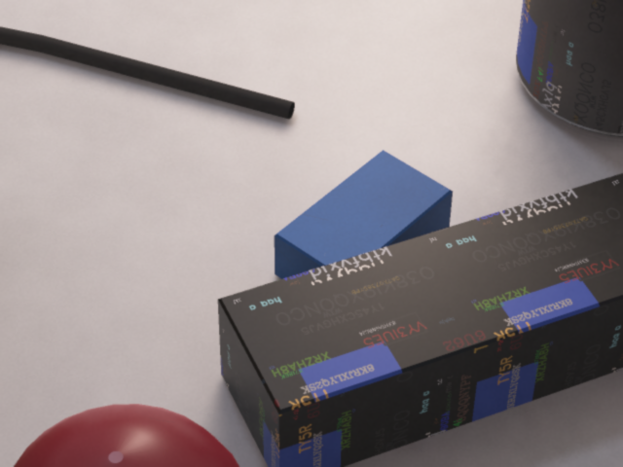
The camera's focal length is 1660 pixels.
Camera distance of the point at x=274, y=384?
445 mm
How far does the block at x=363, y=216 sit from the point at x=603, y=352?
85 mm
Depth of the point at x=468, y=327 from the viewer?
460 mm
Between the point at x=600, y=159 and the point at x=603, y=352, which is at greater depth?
the point at x=600, y=159
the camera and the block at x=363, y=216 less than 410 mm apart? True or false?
false
